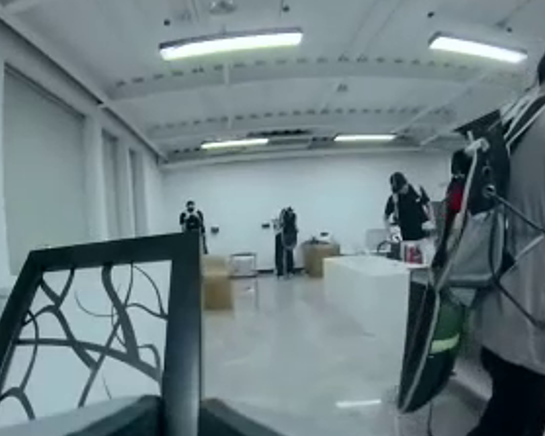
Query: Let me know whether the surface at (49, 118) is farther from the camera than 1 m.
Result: Yes
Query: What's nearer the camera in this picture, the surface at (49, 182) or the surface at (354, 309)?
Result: The surface at (49, 182)
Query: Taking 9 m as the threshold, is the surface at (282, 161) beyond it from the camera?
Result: No
